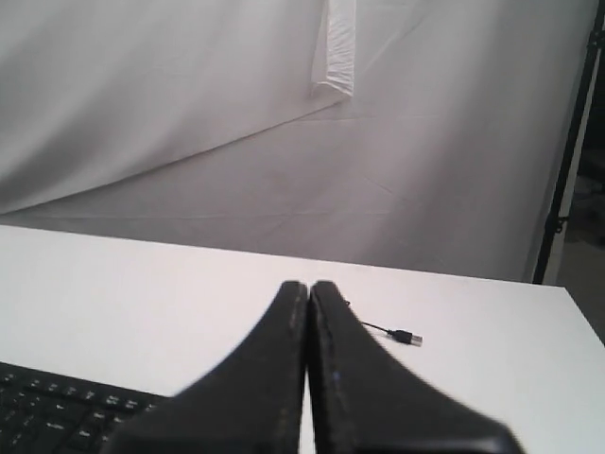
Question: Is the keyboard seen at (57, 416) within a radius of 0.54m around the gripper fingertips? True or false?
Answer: true

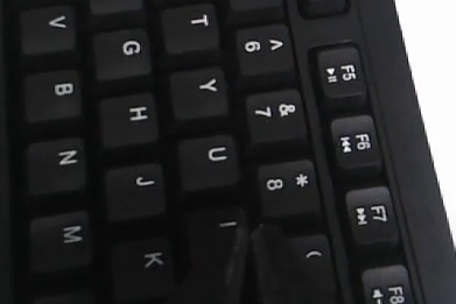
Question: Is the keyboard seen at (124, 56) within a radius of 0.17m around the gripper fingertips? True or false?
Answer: true

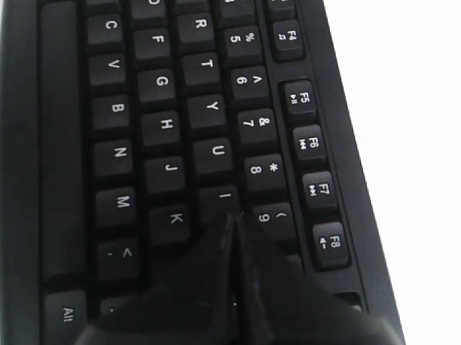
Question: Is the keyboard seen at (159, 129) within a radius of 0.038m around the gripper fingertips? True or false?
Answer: false

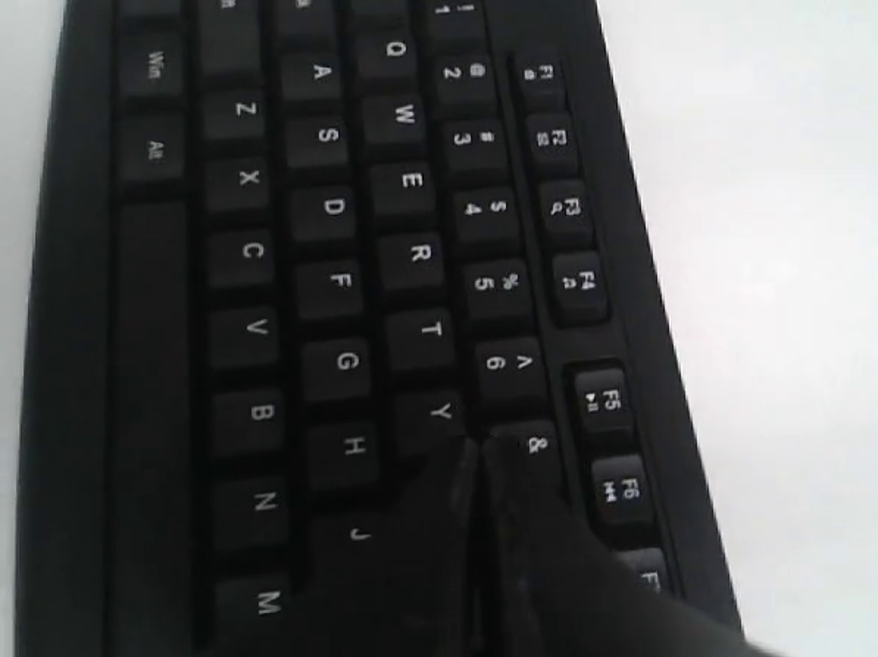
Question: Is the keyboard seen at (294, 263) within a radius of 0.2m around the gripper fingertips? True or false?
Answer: true

